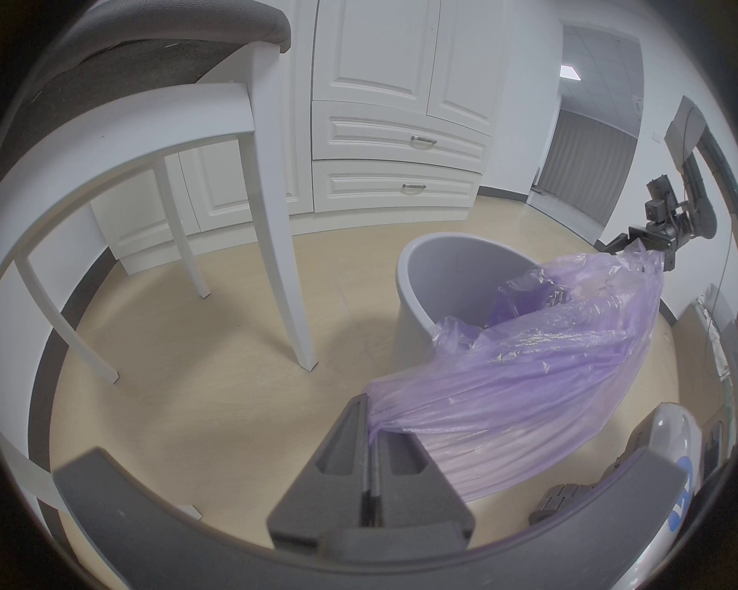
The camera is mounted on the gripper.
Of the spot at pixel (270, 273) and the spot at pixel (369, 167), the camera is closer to the spot at pixel (270, 273).
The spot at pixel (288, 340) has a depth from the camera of 38.3 centimetres.
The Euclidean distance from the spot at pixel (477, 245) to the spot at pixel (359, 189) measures 55.2 centimetres.
